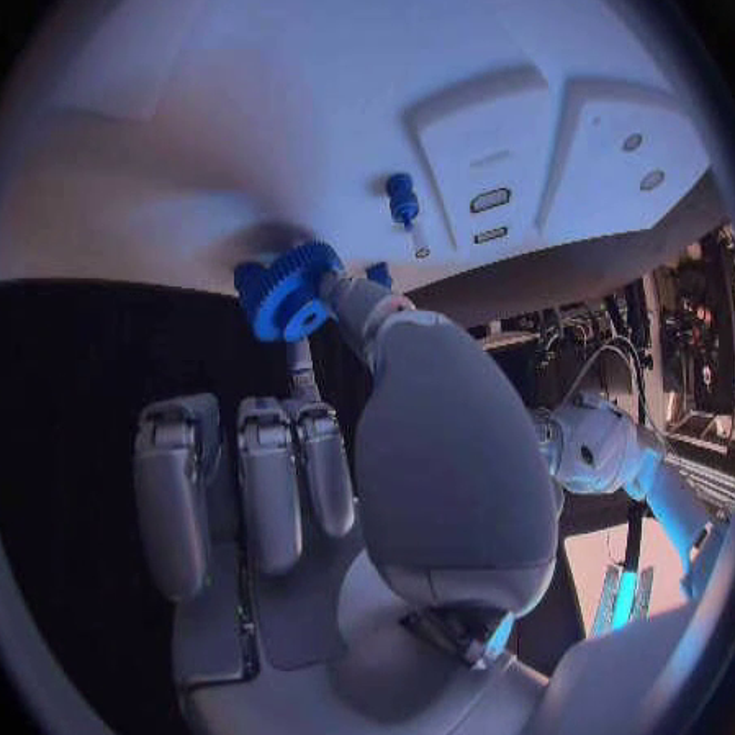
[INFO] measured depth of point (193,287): 12.3 cm
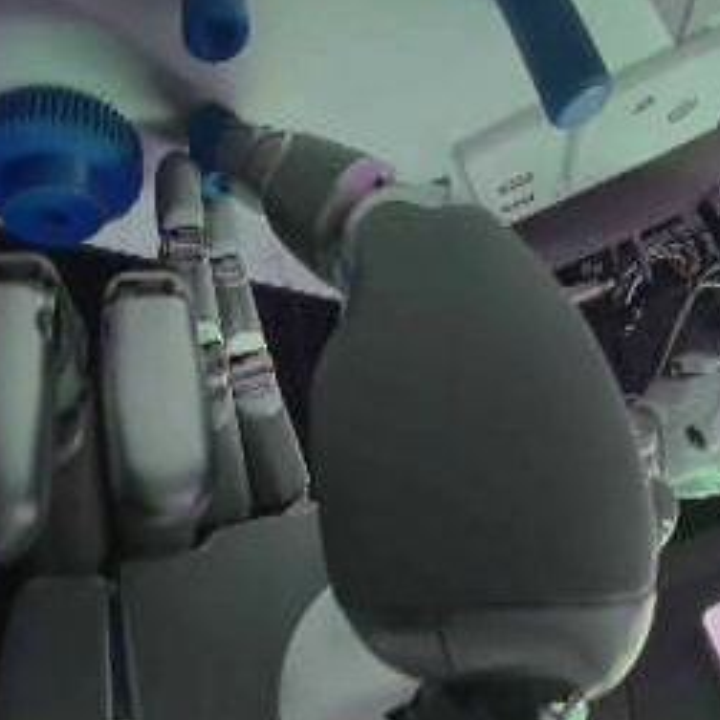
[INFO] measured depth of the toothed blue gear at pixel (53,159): 8.0 cm
